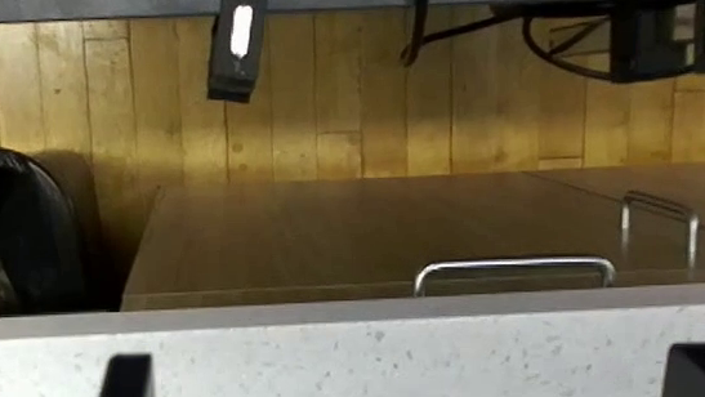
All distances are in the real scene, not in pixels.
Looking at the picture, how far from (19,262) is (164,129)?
0.491m

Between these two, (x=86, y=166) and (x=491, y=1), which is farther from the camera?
(x=86, y=166)

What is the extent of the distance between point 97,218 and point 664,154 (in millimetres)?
740

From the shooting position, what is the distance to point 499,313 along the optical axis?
15.37 inches

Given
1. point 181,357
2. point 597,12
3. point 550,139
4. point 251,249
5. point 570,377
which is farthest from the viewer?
point 550,139

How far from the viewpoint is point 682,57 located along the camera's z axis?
469 millimetres

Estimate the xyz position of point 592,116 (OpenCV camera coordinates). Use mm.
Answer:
(301, -101, 1277)

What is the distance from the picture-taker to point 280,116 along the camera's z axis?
3.956 feet

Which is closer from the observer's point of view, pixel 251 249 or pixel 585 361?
pixel 585 361

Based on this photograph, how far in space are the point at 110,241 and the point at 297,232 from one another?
0.482m

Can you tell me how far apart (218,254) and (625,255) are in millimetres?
287

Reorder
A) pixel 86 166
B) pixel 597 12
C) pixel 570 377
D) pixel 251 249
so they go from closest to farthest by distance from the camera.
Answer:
pixel 570 377 < pixel 597 12 < pixel 251 249 < pixel 86 166

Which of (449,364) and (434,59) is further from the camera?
(434,59)

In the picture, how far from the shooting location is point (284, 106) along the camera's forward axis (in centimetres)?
120.5

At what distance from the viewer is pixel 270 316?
0.382 m

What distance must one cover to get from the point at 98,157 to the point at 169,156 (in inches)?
3.52

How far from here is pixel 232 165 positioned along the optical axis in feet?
3.954

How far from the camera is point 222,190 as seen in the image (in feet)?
3.526

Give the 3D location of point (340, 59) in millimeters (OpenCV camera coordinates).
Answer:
(-18, -171, 1209)

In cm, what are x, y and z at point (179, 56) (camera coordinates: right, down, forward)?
(-21.5, -17.6, 117.3)

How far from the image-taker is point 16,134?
1153mm

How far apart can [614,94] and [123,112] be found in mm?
624

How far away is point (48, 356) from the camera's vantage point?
1.170 ft
